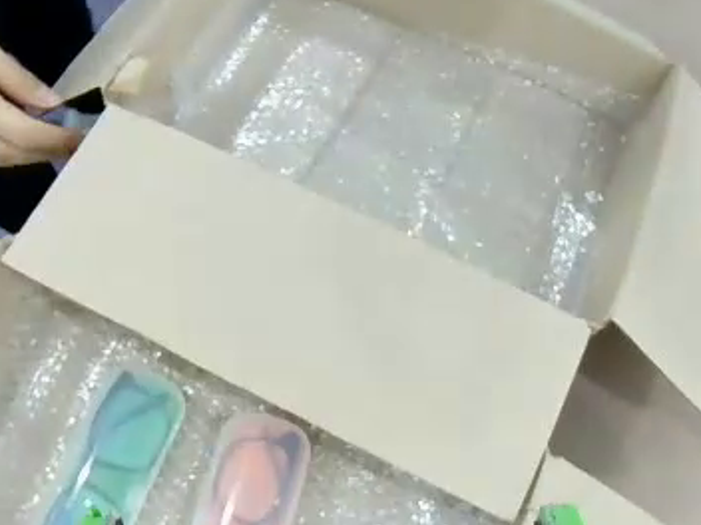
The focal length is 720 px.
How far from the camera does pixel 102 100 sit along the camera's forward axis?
19.60 inches

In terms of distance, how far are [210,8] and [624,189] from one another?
1.150 feet

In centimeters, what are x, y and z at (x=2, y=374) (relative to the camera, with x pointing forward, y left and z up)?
(46.7, 24.6, -7.7)

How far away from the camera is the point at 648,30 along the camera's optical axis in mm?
677

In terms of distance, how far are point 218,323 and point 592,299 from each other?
9.80 inches

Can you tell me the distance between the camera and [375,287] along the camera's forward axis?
429 mm

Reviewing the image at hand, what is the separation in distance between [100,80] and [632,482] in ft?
1.575

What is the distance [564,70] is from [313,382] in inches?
13.80

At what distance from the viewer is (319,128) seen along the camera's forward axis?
0.570 m

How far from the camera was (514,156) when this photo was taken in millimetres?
579

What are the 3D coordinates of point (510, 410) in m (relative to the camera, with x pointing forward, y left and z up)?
(0.416, -0.096, -0.087)

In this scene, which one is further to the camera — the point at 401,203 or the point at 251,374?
the point at 401,203

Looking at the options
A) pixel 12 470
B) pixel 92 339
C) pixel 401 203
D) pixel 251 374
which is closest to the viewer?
pixel 251 374

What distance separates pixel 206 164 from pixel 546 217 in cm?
27.0

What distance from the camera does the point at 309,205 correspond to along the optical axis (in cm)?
44.1

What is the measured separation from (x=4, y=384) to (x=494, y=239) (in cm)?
37.9

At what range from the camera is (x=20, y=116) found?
1.414 feet

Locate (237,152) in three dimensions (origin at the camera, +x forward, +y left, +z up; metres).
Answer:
(0.557, 0.087, 0.087)

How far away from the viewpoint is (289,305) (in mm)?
426

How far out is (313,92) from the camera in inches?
22.99

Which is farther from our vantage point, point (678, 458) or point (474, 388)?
point (678, 458)

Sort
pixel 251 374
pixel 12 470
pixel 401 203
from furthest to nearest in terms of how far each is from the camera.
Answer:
pixel 401 203, pixel 12 470, pixel 251 374

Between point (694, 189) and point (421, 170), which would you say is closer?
point (694, 189)
